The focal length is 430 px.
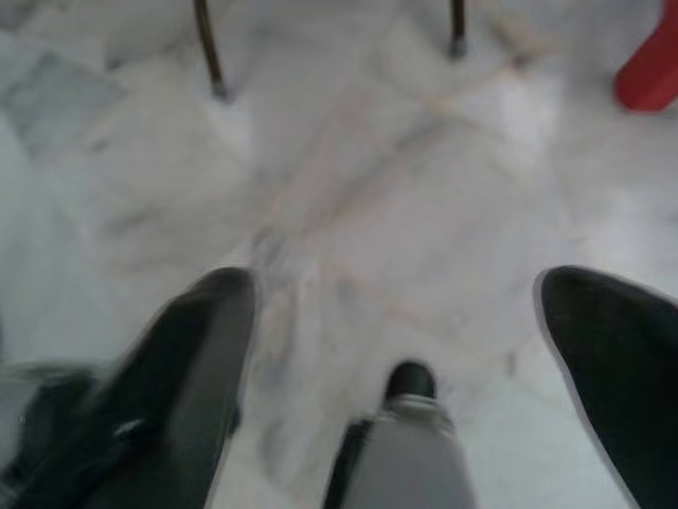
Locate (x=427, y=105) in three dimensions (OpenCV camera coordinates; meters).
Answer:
(0.146, -0.227, 0.683)

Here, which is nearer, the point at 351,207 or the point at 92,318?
the point at 351,207

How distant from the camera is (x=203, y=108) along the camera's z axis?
0.796 meters

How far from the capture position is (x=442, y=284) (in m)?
0.637

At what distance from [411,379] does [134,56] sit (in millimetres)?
780

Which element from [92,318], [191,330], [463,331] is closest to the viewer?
[191,330]

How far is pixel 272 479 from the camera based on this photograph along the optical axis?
2.112 feet

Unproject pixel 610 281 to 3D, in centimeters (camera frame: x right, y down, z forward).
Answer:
(5.3, 0.6, 8.2)

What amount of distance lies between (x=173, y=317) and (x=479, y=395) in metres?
0.611

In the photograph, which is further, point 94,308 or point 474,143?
point 94,308

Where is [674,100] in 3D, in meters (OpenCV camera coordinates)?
(0.493, -0.215, 0.624)

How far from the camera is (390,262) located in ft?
2.151

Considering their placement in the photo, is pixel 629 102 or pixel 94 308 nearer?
pixel 629 102

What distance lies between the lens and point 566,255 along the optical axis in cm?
61.3

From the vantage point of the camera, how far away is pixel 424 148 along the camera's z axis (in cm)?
67.2

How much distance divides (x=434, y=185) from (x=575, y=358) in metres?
0.594

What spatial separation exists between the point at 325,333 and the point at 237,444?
218mm

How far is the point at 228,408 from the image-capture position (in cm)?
8.3

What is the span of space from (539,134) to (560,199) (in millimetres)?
105

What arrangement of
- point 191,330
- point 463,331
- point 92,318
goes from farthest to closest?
1. point 92,318
2. point 463,331
3. point 191,330

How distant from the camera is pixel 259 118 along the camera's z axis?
30.17 inches

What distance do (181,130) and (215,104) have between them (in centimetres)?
8.0

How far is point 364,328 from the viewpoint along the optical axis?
65.0cm
